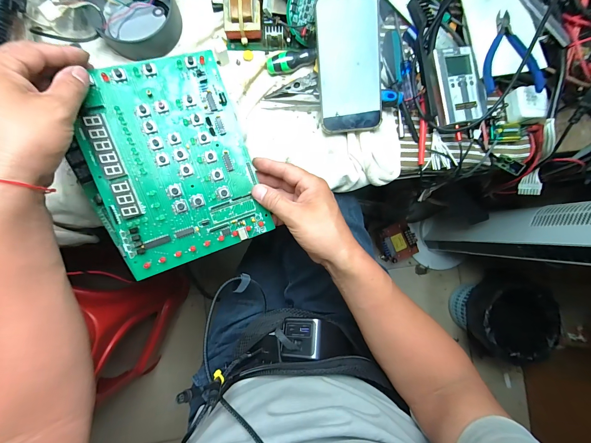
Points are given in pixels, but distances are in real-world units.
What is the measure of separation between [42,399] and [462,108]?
541 mm

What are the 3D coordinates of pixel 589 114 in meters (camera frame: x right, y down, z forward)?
(0.430, -0.157, 0.403)

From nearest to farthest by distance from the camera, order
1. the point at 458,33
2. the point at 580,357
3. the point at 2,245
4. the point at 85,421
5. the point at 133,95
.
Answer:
the point at 2,245 < the point at 85,421 < the point at 133,95 < the point at 458,33 < the point at 580,357

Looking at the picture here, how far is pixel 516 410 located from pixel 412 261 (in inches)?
27.57

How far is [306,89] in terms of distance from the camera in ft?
1.238

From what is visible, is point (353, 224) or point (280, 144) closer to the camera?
point (280, 144)

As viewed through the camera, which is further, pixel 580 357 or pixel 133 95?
pixel 580 357

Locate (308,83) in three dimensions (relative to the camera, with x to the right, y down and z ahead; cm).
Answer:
(1.8, -18.7, 37.4)

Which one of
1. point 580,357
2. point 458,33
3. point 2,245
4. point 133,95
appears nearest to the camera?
point 2,245

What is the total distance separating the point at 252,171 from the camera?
32.7 centimetres

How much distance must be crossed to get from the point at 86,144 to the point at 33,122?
0.067 m

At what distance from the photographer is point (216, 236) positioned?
316 mm

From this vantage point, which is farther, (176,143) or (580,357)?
(580,357)

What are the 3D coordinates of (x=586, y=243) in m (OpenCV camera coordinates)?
(0.531, 0.041, 0.502)

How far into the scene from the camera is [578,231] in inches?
20.54

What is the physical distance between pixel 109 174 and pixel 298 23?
11.38 inches

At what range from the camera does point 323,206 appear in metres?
0.298

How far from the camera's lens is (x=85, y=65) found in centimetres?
27.0

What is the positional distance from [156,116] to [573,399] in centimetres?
154.9

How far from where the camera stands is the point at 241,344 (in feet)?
1.260

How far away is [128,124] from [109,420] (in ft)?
3.394

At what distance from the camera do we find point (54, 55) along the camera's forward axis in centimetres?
24.2

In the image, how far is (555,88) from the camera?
1.182ft
